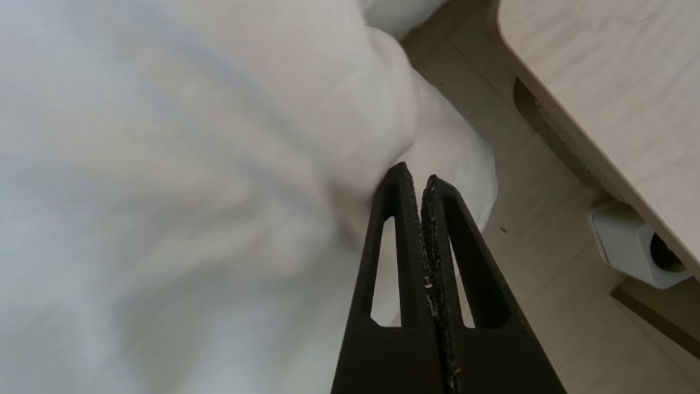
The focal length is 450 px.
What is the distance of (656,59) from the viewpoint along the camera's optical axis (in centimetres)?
18.6

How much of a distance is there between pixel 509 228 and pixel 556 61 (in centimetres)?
59.0

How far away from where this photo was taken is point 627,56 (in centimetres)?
18.6

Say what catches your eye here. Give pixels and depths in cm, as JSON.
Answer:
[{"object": "wooden bench", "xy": [672, 82], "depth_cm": 18.7}]

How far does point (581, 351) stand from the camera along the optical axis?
78.4cm

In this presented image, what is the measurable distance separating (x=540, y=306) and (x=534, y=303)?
11 millimetres

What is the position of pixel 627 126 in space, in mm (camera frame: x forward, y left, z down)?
(193, -124, -32)

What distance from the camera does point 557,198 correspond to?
28.63 inches

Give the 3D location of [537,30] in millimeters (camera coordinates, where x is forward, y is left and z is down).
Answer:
(186, -79, -70)

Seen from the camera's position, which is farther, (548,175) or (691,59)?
(548,175)

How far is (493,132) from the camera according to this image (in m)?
0.720

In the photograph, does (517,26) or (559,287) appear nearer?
(517,26)

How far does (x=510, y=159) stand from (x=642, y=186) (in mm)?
537

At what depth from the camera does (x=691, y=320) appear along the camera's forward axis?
1.806ft

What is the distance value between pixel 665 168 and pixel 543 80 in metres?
0.072

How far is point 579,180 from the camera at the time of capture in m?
0.719

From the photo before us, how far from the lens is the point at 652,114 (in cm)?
19.1
